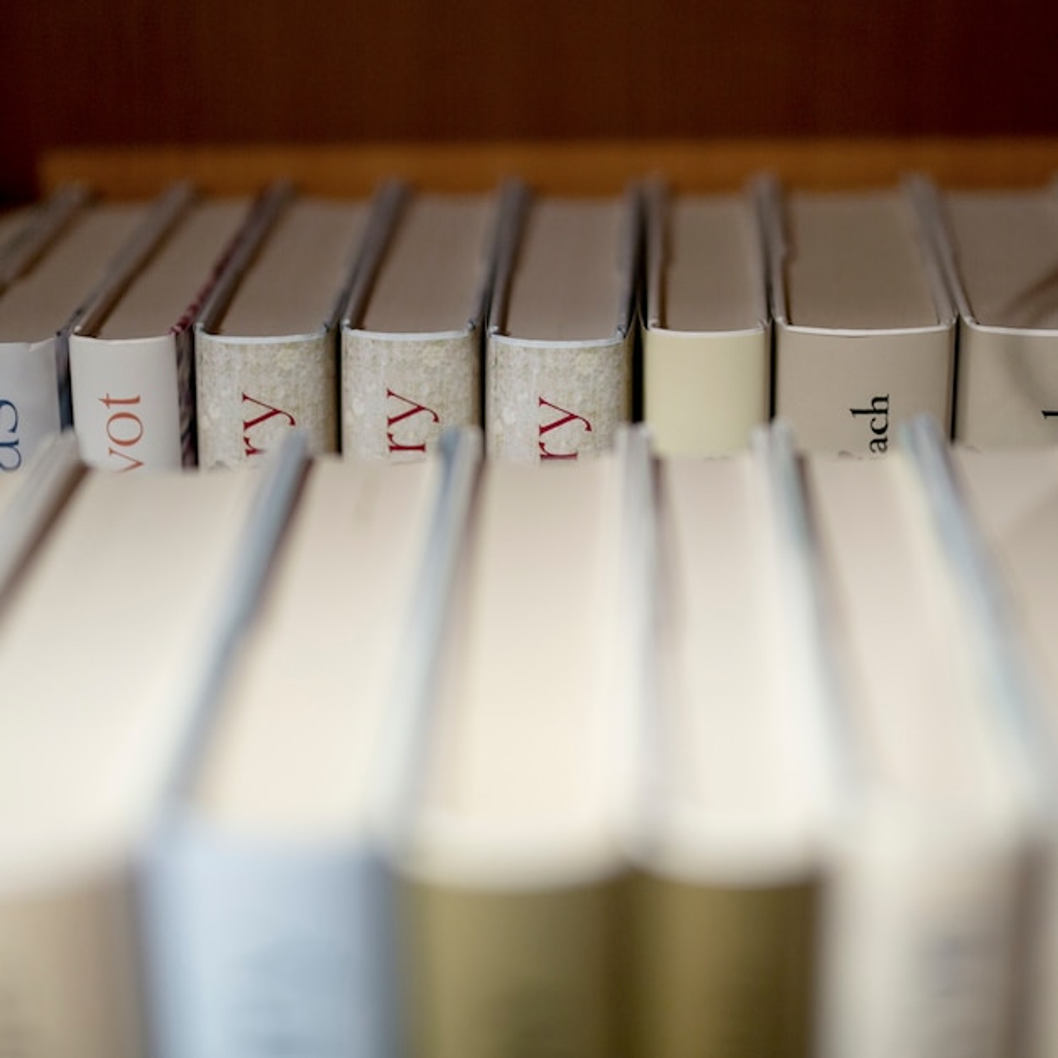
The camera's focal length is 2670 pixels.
Report the depth value at the book spine located at 862,386. Give it in mm. No need to be exact. Tell me briefly.
651 mm, roughly.
I'd like the distance from the camera to the white book spine located at 264,394. Give it in mm. No need to be exact. Tell me briefly.
About 656 mm.
If I'm looking through this camera, how far away is the book located at 333,751? Give it in mm. No need to be exact. Tell me briefly.
491 mm or so.
Is the distance from the camera to the point at 21,332 greater than the distance to the point at 761,492?
Yep.
From the camera, how far is the point at 205,347? Give it in mm. No need to be exact. Tell me briefly.
655 mm from the camera.
So how far away from us is the point at 747,306 in this picture? Give it in mm. No need to be exact. Tell me briefly.
Around 670 mm.
